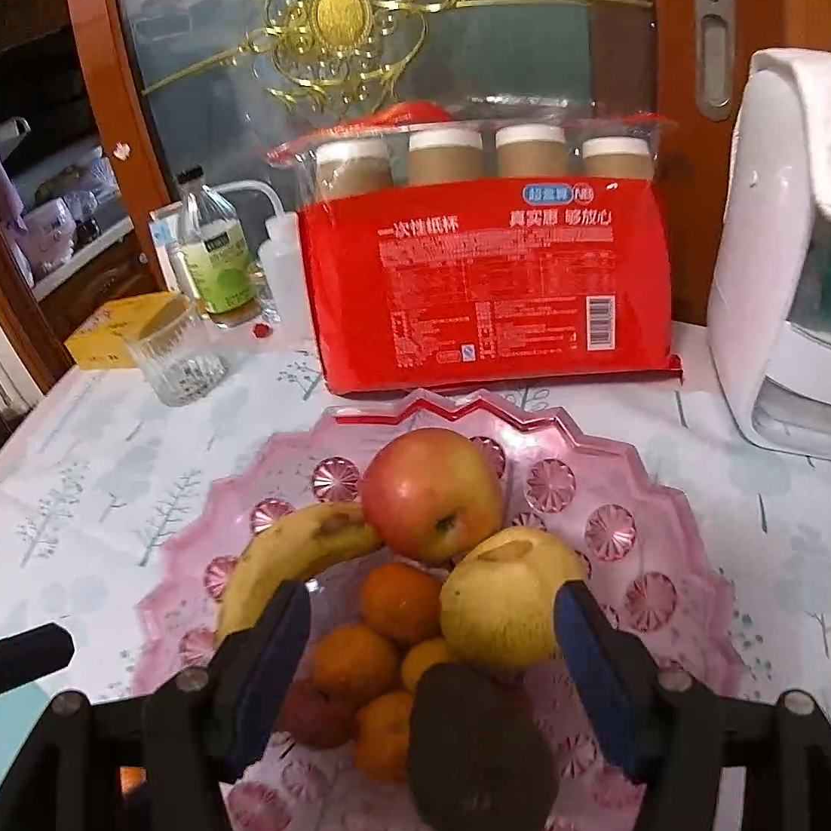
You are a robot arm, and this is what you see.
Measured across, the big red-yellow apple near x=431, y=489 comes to 6.5 centimetres.
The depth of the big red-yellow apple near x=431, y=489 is 21.5 centimetres.
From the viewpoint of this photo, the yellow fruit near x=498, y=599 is 18.1 centimetres away.
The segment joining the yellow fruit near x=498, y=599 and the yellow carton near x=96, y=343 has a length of 58.7 centimetres.
